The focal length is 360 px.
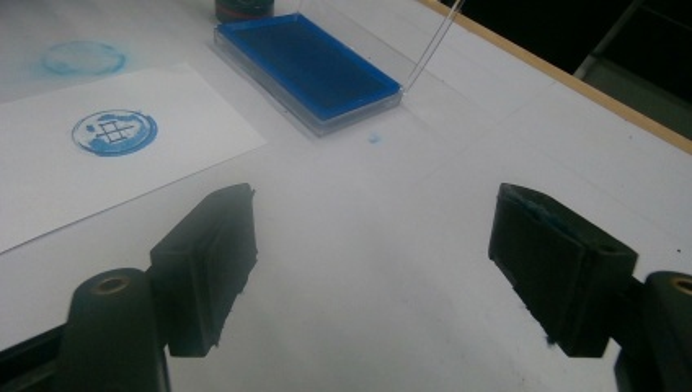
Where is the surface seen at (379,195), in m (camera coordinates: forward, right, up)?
(0.220, 0.021, 0.000)

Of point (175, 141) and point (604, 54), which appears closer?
point (175, 141)

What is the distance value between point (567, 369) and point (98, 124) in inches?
11.21

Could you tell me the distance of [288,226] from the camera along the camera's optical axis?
7.48 inches

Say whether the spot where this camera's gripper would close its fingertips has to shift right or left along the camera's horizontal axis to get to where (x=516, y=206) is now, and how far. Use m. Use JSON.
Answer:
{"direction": "right", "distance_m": 0.033}

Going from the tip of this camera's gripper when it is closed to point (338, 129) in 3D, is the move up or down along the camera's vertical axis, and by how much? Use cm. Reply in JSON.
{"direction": "up", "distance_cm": 5.3}

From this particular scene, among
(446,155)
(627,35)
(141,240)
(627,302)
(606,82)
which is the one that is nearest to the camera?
(627,302)

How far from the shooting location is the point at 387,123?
27.2cm

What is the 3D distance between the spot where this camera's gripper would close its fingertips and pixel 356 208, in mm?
96

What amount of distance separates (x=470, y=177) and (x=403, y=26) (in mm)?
236

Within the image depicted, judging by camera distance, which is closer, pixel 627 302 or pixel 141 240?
pixel 627 302

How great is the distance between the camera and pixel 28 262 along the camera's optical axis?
0.492ft

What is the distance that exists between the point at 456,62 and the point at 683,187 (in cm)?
22.7

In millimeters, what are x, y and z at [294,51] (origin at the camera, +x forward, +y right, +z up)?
(284, -41, 116)

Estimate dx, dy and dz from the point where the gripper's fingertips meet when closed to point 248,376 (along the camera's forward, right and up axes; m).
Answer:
(0.027, -0.047, -0.065)

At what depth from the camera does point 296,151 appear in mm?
229

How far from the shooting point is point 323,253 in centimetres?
18.3

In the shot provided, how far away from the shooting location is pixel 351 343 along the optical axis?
156 mm

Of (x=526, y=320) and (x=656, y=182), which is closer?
(x=526, y=320)

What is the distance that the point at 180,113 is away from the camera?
0.754ft

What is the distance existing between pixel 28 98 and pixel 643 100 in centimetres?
179.9

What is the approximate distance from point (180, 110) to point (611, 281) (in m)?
0.240

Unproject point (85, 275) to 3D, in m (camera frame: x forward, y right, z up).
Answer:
(0.151, -0.111, -0.034)

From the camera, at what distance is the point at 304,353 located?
0.489ft

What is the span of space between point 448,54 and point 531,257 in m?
0.343

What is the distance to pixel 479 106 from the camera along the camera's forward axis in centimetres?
31.8

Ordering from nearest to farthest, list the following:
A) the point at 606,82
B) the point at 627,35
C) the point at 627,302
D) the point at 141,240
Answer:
the point at 627,302 → the point at 141,240 → the point at 627,35 → the point at 606,82
